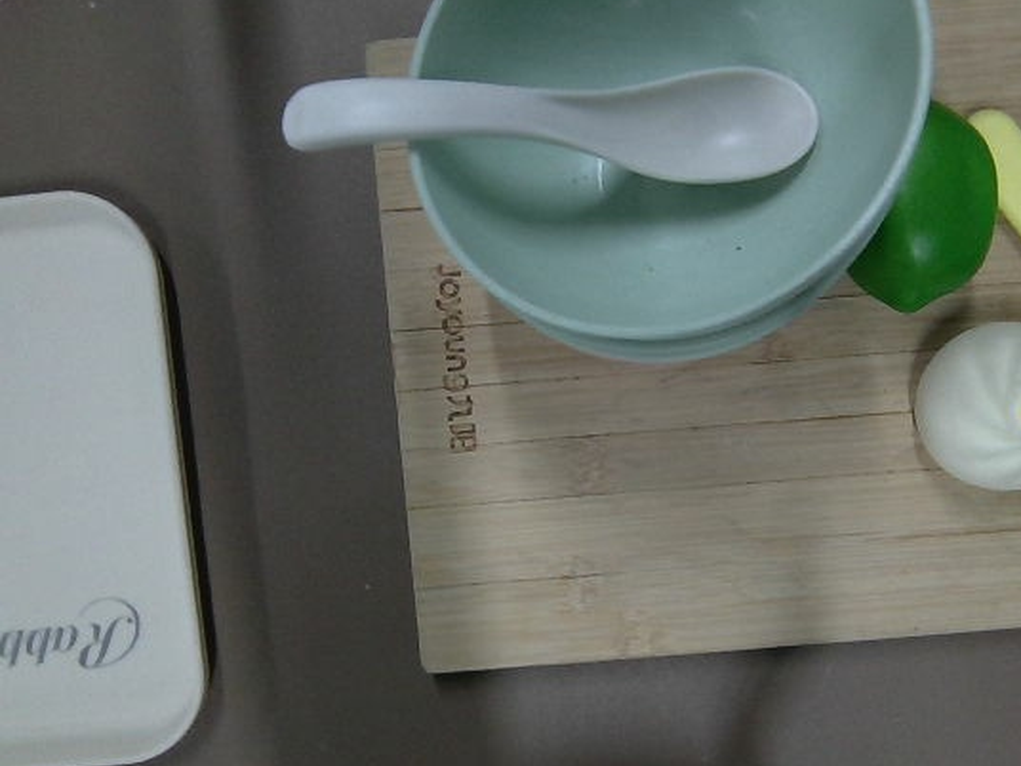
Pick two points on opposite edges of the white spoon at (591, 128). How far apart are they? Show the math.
Actual size ≈ 14.7 cm
Opposite edges: (286, 138), (818, 122)
Apparent size = √((818 − 286)² + (138 − 122)²) = 532 px
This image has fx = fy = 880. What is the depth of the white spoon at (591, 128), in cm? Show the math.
Distance from the camera = focal length × actual size / apparent size = 880 × 14.7 / 532 = 24.3 cm
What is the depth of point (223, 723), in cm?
35.6
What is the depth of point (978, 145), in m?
0.280
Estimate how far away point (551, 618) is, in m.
0.336
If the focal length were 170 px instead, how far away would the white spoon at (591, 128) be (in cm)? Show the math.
Distance from the camera = focal length × actual size / apparent size = 170 × 14.7 / 532 = 4.7 cm
